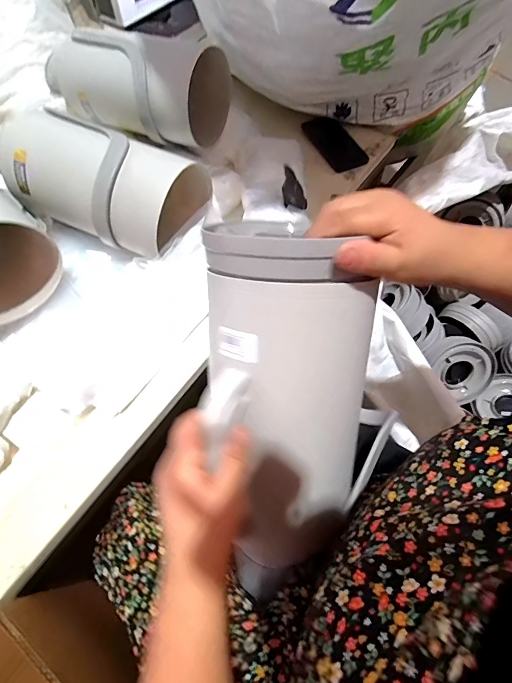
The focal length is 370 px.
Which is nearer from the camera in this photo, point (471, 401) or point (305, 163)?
point (305, 163)

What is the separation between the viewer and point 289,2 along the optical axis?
42.4cm

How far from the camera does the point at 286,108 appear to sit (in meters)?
0.793

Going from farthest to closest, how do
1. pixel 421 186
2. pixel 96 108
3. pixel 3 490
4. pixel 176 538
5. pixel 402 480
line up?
pixel 421 186
pixel 96 108
pixel 3 490
pixel 402 480
pixel 176 538

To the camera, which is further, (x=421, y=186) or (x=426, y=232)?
(x=421, y=186)

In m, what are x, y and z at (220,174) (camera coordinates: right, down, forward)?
(-0.065, -0.303, 0.673)

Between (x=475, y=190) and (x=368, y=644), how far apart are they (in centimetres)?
87.2

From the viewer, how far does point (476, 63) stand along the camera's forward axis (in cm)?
72.8

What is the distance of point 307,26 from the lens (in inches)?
18.01

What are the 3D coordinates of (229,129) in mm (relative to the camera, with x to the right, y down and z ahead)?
(-57, -447, 780)

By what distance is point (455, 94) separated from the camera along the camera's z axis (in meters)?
0.813

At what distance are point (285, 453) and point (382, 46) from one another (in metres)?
0.554

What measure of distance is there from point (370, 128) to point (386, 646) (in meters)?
0.890

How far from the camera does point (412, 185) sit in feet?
2.570

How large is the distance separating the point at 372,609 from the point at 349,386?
183 millimetres

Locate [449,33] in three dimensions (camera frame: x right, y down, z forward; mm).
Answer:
(279, -444, 533)

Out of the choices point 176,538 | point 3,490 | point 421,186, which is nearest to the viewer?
point 176,538

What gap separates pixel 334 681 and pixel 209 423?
170 millimetres

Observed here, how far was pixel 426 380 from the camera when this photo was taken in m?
0.627

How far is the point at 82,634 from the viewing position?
0.414 meters

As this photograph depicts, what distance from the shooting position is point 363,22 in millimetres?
442

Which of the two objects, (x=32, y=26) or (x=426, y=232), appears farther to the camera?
(x=32, y=26)

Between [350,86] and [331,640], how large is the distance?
0.818 m
